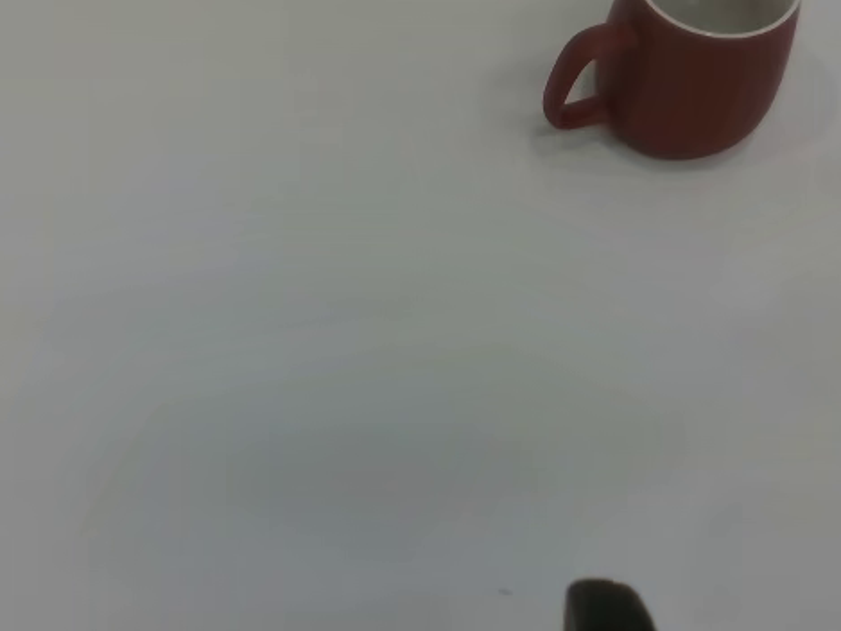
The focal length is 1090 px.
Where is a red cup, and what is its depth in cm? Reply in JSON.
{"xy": [689, 58], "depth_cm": 50.4}
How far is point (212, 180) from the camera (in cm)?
58.0
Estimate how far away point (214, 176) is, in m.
0.581
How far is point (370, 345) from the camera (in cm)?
53.8
